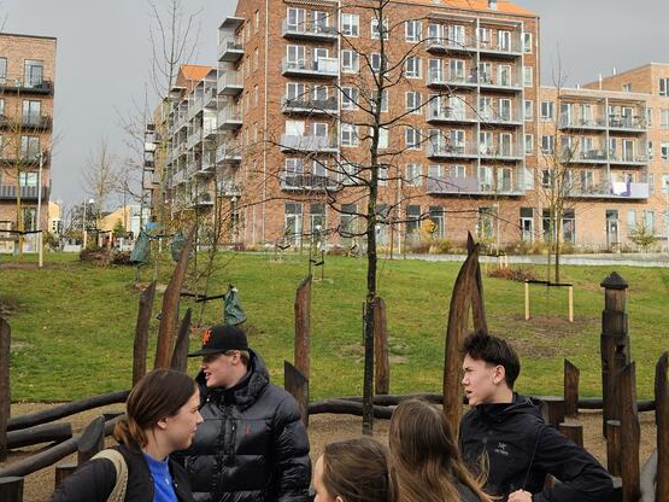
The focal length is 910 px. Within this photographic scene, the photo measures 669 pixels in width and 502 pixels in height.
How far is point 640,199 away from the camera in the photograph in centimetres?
6966

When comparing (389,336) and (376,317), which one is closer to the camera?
(376,317)

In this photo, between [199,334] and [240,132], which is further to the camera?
[240,132]

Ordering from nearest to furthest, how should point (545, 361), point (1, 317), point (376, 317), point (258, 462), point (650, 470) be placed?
point (258, 462) < point (650, 470) < point (1, 317) < point (376, 317) < point (545, 361)

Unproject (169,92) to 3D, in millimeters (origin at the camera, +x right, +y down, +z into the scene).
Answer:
(-4041, -3946, 23031)

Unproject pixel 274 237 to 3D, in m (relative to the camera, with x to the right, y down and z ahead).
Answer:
(-3.54, -0.92, 56.61)

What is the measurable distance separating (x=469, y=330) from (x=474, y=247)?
8.86 feet

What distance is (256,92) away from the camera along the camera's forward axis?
2377 inches

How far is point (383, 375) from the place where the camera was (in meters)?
13.0

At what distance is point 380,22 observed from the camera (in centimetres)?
1090

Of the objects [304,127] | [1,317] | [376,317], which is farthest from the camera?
[304,127]

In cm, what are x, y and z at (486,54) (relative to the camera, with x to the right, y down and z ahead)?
(1078, -1395, 6351)

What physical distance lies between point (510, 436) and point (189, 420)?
1.42m

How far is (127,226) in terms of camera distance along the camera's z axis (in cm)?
5509

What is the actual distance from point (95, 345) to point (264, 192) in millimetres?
32411

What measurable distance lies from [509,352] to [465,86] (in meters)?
59.4

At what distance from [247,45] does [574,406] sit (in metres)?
54.3

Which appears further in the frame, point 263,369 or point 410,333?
point 410,333

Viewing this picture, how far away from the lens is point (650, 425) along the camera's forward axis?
13.7 meters

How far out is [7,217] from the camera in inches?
2532

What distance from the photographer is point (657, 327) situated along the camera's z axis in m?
24.2

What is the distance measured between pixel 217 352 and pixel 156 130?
21.9 m

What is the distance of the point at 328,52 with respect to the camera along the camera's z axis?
197ft
